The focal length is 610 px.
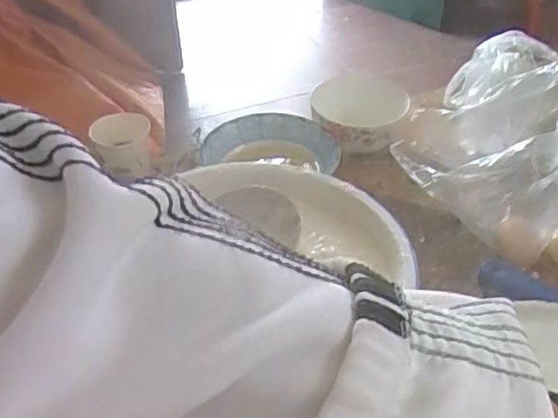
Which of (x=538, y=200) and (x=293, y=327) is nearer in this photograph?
(x=293, y=327)

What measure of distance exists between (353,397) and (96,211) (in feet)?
0.296

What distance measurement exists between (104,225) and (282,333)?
0.059 meters

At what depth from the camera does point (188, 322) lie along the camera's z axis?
179 mm

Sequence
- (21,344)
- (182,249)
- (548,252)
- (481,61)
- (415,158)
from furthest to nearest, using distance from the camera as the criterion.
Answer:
(481,61) > (415,158) > (548,252) > (182,249) > (21,344)

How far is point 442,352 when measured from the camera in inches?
7.62

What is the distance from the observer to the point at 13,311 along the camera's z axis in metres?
0.161

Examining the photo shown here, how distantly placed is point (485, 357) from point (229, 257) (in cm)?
9.0

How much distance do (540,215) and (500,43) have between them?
0.375m

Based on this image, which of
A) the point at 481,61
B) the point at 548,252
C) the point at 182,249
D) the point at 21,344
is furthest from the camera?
the point at 481,61

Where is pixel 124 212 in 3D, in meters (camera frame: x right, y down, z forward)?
(-0.044, 0.001, 0.179)

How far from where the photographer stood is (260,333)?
17.4 centimetres

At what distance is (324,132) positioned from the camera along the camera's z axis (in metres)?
0.833

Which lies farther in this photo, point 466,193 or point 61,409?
point 466,193

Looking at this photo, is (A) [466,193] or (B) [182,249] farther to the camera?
(A) [466,193]

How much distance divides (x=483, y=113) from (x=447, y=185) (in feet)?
0.415

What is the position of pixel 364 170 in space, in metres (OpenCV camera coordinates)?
(0.118, -0.054, 0.836)

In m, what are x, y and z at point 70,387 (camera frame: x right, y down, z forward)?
(-0.055, 0.047, 0.165)

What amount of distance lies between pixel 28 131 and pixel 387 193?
25.42 inches

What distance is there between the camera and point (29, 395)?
0.162m

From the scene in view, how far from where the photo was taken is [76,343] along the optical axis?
0.167 meters

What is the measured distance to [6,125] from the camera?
193 mm

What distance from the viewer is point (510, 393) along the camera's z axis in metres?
0.192
